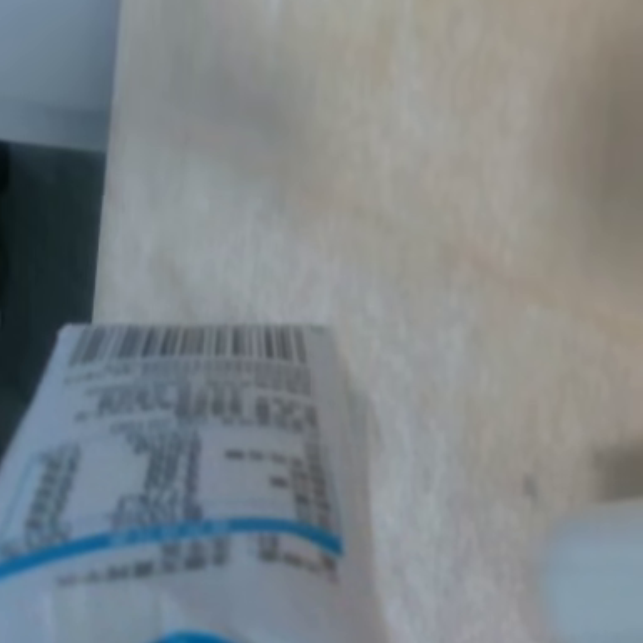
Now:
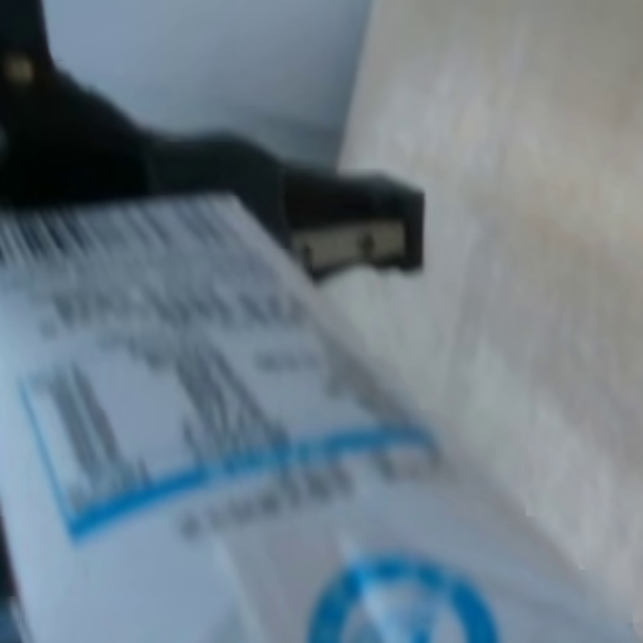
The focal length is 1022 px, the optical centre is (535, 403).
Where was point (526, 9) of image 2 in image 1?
out of view
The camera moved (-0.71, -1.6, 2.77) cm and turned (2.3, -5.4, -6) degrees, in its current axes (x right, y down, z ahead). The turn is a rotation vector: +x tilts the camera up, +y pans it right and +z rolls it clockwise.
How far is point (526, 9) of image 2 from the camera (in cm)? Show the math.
Same point in image 1: out of view, so can't triangulate
Depth by eye ≈ 34.2 cm
